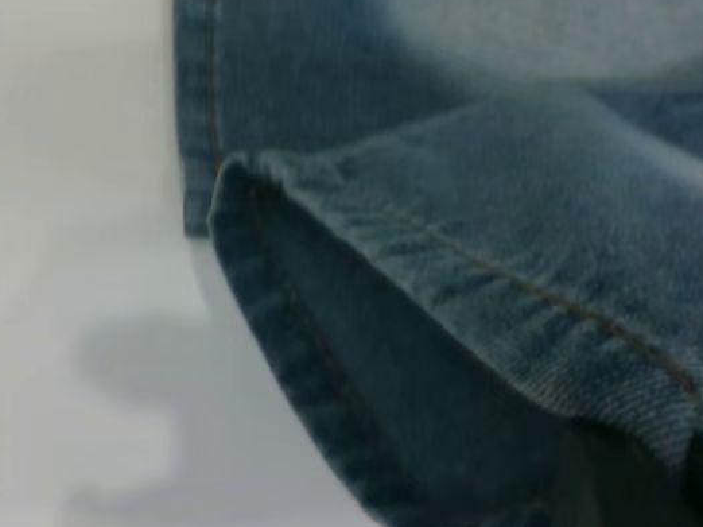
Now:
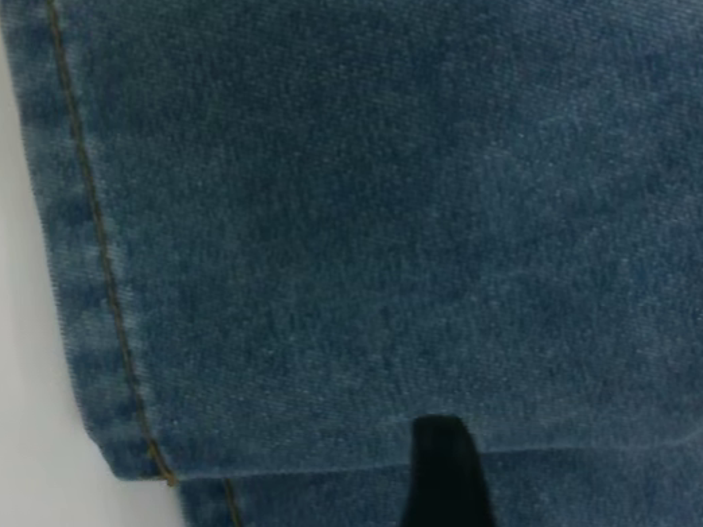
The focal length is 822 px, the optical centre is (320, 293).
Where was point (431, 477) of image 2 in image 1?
on the gripper
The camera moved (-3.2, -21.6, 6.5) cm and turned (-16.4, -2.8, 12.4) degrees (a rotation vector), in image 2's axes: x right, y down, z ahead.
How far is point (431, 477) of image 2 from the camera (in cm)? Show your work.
Same point in image 1: it moves with the camera, so can't triangulate
Depth ≈ 10.6 cm
